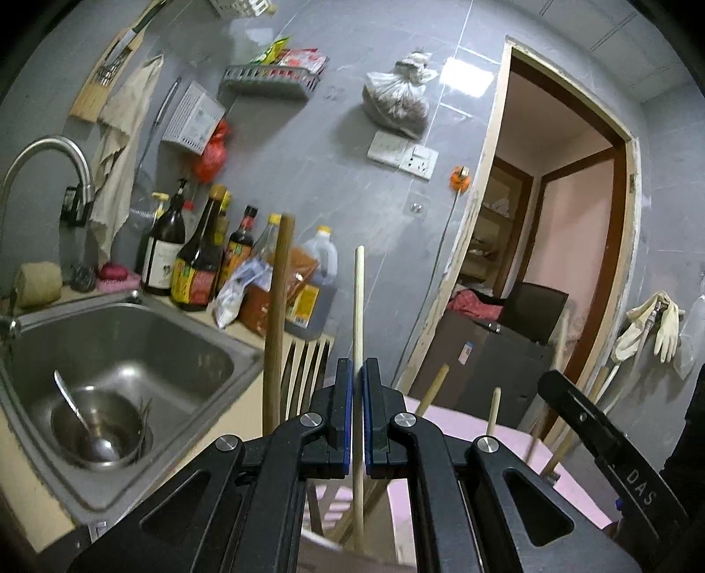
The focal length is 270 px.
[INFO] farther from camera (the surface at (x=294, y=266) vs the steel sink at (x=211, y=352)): The surface at (x=294, y=266)
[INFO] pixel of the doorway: (x=563, y=220)
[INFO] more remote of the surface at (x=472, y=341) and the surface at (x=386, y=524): The surface at (x=472, y=341)
